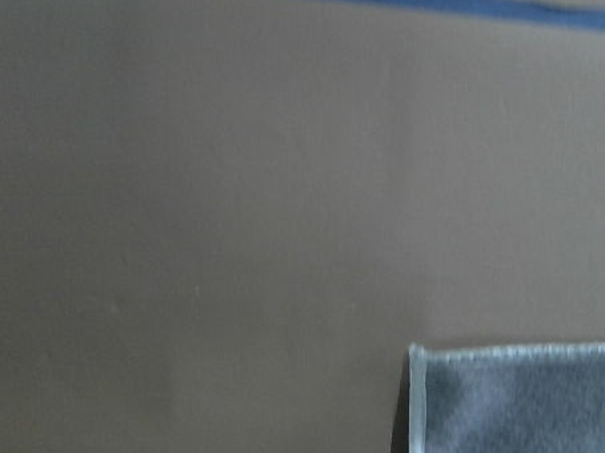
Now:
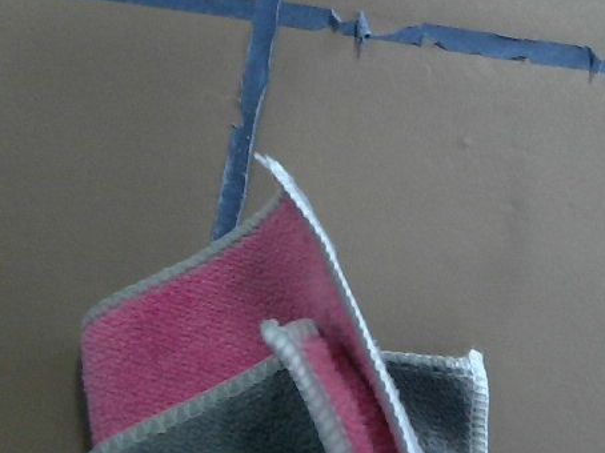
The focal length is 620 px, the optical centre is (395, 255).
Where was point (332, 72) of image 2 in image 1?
out of view
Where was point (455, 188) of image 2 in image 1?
out of view
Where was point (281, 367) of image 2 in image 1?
out of view
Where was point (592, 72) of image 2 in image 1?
out of view
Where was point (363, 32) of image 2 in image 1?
out of view
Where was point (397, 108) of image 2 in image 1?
out of view
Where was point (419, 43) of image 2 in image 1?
out of view
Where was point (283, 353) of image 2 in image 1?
out of view
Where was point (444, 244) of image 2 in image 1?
out of view
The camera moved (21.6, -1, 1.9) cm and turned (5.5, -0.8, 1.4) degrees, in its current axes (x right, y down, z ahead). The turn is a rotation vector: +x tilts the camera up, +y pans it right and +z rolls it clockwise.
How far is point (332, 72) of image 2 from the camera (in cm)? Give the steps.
Match in image 1: out of view, so can't triangulate
Estimated depth: about 23.4 cm
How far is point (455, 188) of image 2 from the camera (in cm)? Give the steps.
Match in image 1: out of view, so can't triangulate
Estimated depth: about 22.8 cm
